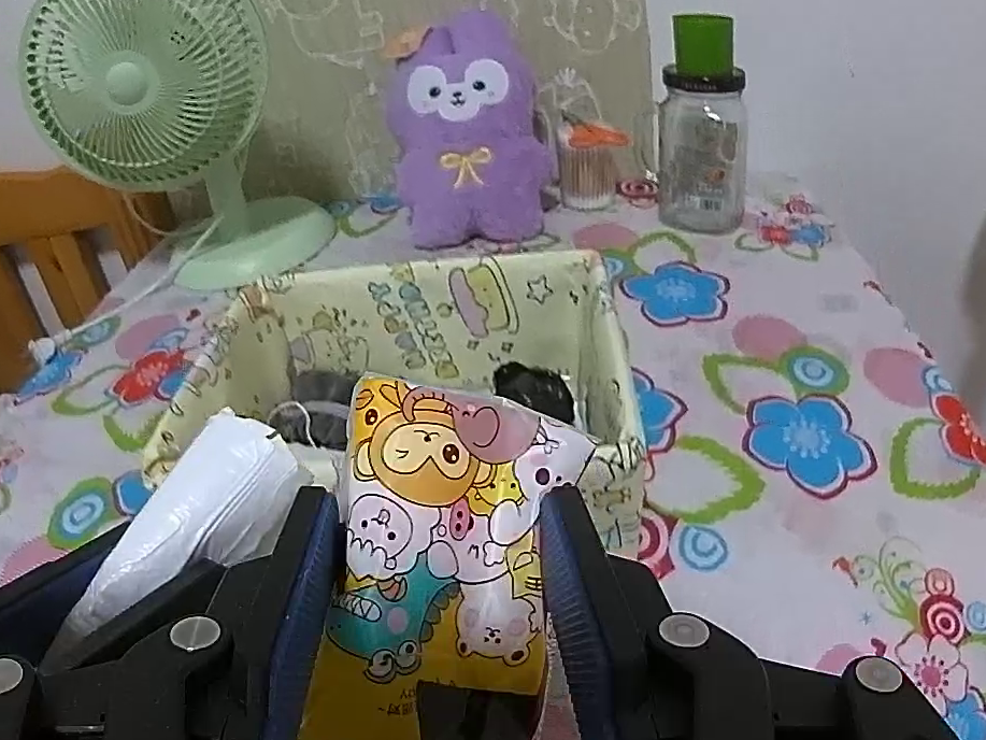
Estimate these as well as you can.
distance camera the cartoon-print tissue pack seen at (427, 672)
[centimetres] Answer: 10.8 centimetres
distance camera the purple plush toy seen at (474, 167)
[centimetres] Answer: 54.5 centimetres
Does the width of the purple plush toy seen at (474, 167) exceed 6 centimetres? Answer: yes
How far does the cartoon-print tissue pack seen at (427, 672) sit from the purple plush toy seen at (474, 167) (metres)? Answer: 0.484 metres
